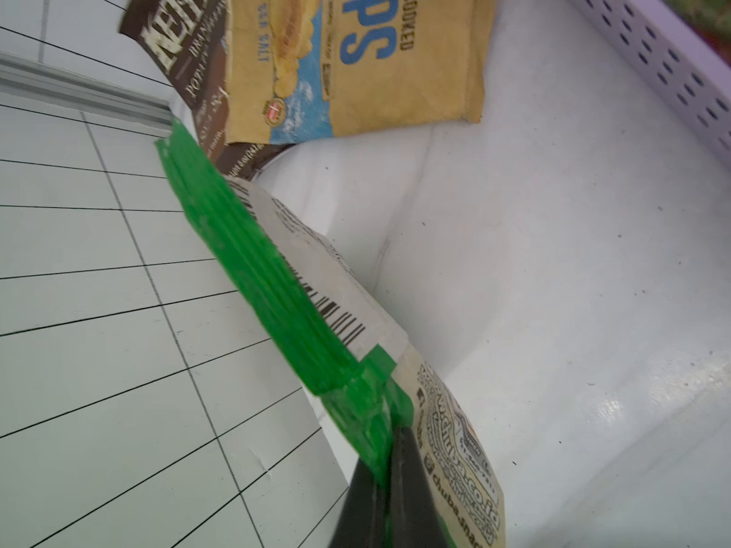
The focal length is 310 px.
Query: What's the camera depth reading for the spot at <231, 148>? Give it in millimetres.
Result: 363
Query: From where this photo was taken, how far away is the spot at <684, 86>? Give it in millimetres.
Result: 148
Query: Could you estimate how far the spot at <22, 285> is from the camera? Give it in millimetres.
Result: 364
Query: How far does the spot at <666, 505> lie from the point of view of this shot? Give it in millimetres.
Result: 203
